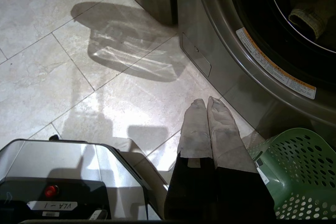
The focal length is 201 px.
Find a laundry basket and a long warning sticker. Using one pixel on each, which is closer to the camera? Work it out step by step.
Laundry basket: at (310, 177), depth ≈ 60.7 cm
Long warning sticker: at (276, 68), depth ≈ 47.0 cm
Depths: 47.0 < 60.7
Closer to the camera: long warning sticker
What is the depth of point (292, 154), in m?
0.612
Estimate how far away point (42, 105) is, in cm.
77.9
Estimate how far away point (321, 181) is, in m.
0.566
